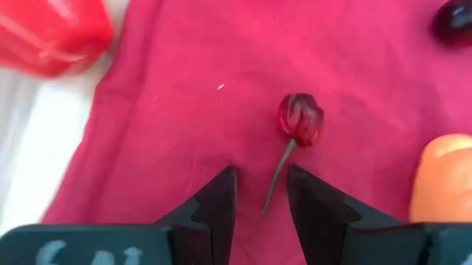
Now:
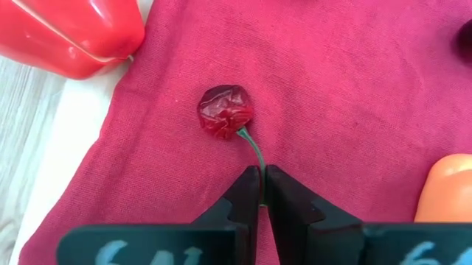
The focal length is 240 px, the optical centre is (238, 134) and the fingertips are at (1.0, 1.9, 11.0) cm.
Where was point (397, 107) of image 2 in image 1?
[381, 90]
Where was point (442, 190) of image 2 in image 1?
[436, 171]
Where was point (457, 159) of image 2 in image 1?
[447, 139]
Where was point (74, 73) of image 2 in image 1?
[44, 73]
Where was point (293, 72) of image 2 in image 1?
[276, 63]
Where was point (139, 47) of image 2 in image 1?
[115, 48]
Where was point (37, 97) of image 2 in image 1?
[12, 99]
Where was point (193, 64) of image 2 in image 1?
[173, 62]
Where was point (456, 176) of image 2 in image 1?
[448, 156]
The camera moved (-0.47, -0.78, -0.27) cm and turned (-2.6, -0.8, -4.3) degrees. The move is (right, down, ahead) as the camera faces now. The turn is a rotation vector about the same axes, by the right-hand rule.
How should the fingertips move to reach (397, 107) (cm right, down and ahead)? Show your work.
Same point in image 1: (381, 90)
Lens distortion: small
Corrected for the turn = (381, 90) rotated by (2.6, 0.8, 4.3) degrees = (390, 89)
Disparity in y = 89 - 107 = -18 px
Pixels from centre = 89 - 134 = -45 px
Depth = (focal length · move down - pixels from centre · move ahead) / disparity = (240 · (-0.78) - (-45) · (-0.27)) / (-18) = (-187.2 - 12.15) / (-18) = -199.35 / (-18) = 11.1 cm
Right of the camera ≈ 7.5 cm
Down from the camera ≈ -1.3 cm
Offset = (right, down, depth) - fingertips = (7.5, -1.3, 11.1) - (1.0, 1.9, 11.0) = (6.5, -3.2, 0.1) cm
Between the fingers? no
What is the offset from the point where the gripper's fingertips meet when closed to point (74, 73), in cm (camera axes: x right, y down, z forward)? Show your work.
Same point in image 1: (44, 73)
Lens distortion: small
Corrected for the turn = (44, 73) rotated by (2.6, 0.8, 4.3) degrees = (52, 48)
Disparity in y = 48 - 73 = -25 px
Pixels from centre = 48 - 134 = -86 px
Depth = (focal length · move down - pixels from centre · move ahead) / disparity = (240 · (-0.78) - (-86) · (-0.27)) / (-25) = (-187.2 - 23.22) / (-25) = -210.42 / (-25) = 8.4 cm
Right of the camera = (x - centre x) · depth / focal length = (74 - 238) · 8.4 / 240 = -5.7 cm
Down from the camera = (y - centre y) · depth / focal length = (73 - 134) · 8.4 / 240 = -2.1 cm
Offset = (right, down, depth) - fingertips = (-5.7, -2.1, 8.4) - (1.0, 1.9, 11.0) = (-6.7, -4.0, -2.6) cm
Between the fingers? no
